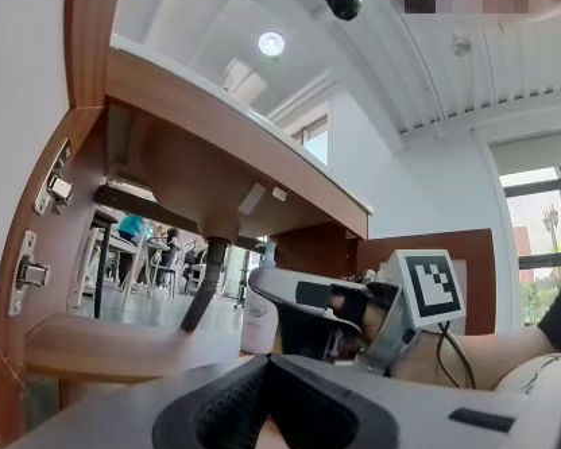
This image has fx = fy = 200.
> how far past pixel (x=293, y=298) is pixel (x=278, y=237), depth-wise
55.2 centimetres
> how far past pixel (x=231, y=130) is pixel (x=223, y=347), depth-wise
6.2 centimetres
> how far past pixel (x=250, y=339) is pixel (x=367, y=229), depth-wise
18.1 centimetres
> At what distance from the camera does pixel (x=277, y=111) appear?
482.8 centimetres
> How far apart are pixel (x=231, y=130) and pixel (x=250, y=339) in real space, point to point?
30.9 centimetres
